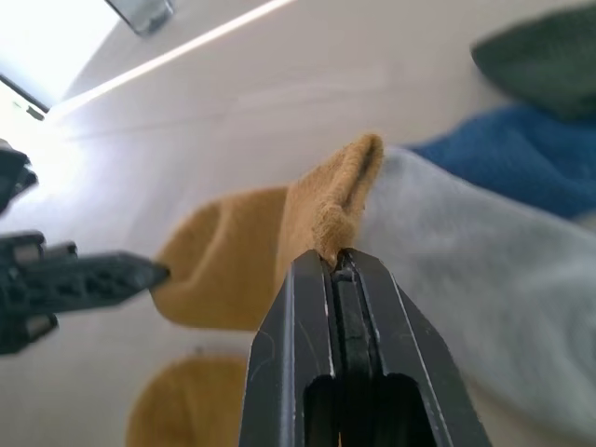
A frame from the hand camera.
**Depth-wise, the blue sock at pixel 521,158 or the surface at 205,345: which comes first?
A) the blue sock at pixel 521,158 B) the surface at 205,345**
A

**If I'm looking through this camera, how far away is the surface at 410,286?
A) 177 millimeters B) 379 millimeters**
A

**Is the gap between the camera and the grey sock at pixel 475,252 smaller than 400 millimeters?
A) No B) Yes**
B

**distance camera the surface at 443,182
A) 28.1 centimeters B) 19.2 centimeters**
B

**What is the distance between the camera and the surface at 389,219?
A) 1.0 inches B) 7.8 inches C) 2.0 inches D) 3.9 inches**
B

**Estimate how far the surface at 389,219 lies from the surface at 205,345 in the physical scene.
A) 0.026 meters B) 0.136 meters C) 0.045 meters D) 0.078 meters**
B

